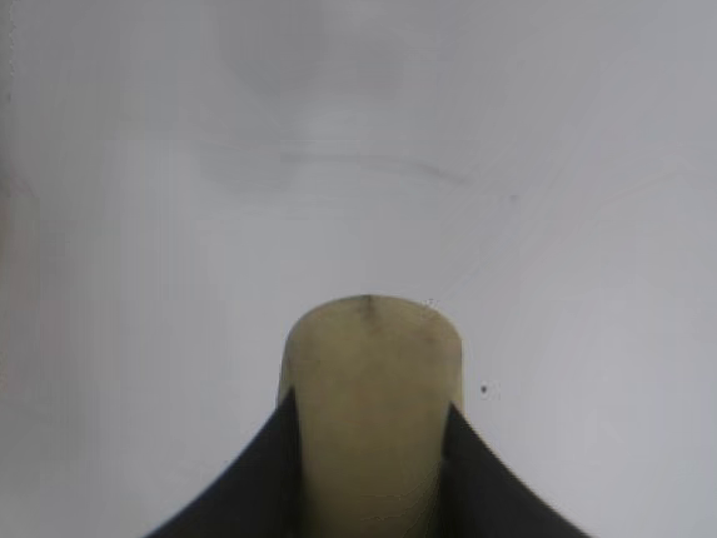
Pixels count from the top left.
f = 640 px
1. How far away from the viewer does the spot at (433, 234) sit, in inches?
Maybe 11.6 inches.
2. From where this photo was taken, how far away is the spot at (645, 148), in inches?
Estimated at 11.2 inches.
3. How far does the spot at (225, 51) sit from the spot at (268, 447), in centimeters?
24.0 centimeters or so.
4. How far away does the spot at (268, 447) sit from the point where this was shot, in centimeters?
9.3 centimeters or so.
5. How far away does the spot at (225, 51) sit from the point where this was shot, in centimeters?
I'd say 29.3 centimeters.
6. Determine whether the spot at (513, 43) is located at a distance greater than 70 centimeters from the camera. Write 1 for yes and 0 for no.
0
